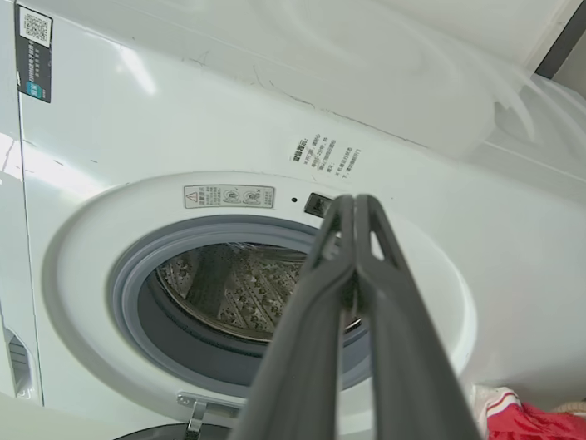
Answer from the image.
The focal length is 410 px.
What's the distance from my viewpoint to point (431, 287) in m? Return JSON. -> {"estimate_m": 0.442}
is point (535, 378) further away than 0.21 m from cam
Return JSON. -> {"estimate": true}
Am I right that point (221, 332) is closer to the camera than point (344, 182), or not? Return JSON. -> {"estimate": false}
Looking at this photo, what's the depth of point (238, 16) in m? Return JSON. -> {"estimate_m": 0.382}
Work out how far point (86, 175) is from the camera's viewpoint. Give it in m. Return JSON. -> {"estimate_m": 0.363}
Quick one: depth of point (381, 56) in m? Return JSON. -> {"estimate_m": 0.452}
Estimate the real-world distance between point (221, 332) and point (431, 287). Give it in m. Return JSON. -> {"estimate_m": 0.363}
